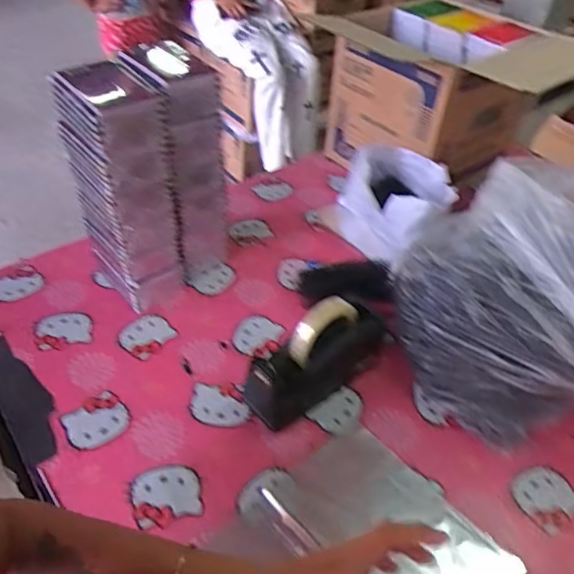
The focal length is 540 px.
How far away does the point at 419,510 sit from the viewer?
0.644 m

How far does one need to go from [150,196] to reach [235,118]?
5.559ft

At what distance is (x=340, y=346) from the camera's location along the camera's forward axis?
721 millimetres

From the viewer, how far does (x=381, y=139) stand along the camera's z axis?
3.662 ft

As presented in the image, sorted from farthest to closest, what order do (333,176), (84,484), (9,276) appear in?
(333,176)
(9,276)
(84,484)

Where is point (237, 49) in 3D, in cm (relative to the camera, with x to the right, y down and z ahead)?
(-19.6, -95.4, 215.6)

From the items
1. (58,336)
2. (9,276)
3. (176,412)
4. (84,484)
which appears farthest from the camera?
(9,276)

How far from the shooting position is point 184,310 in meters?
0.901

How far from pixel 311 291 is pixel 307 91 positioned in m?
1.526

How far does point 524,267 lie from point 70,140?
23.78 inches

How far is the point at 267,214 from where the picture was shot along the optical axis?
1.095m

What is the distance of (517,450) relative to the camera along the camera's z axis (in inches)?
27.50

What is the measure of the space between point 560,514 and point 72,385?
25.83 inches

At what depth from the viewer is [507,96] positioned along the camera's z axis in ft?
3.293

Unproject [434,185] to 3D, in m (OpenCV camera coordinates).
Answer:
(0.277, -0.191, 1.013)

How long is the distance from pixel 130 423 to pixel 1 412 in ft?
0.642

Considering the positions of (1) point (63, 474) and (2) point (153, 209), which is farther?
(2) point (153, 209)

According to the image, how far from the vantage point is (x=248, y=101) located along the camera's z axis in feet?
7.840

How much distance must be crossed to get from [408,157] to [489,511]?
62.5 centimetres

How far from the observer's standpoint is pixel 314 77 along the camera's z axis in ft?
6.976

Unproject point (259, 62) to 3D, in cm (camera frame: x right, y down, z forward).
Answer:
(-10.6, -88.0, 210.7)

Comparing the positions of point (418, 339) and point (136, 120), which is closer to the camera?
point (136, 120)

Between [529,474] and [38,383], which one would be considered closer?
[529,474]
